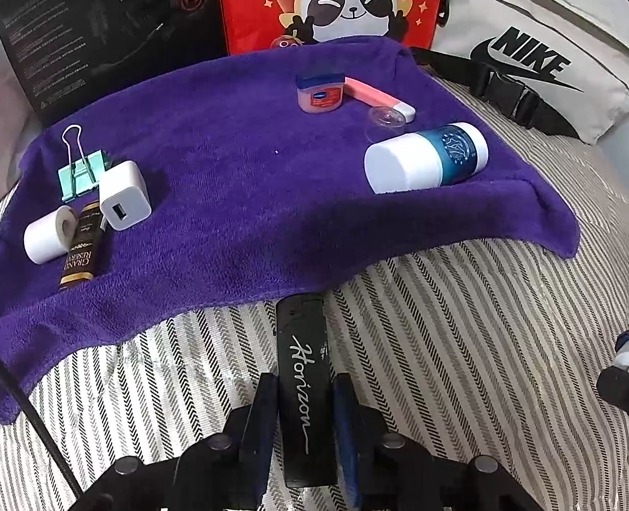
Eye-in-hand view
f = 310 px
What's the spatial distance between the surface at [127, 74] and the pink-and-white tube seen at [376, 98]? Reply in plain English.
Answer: They're about 23.2 centimeters apart.
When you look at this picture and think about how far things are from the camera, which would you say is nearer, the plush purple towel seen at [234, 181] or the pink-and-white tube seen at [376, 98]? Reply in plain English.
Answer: Going with the plush purple towel.
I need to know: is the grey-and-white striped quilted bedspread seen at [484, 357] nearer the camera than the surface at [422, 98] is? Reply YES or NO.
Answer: YES
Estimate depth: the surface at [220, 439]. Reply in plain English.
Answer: Roughly 7.1 centimeters.
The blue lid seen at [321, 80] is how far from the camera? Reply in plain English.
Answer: The depth is 19.6 centimeters.
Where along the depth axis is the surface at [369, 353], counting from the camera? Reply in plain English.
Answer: Looks like 12.8 centimeters.
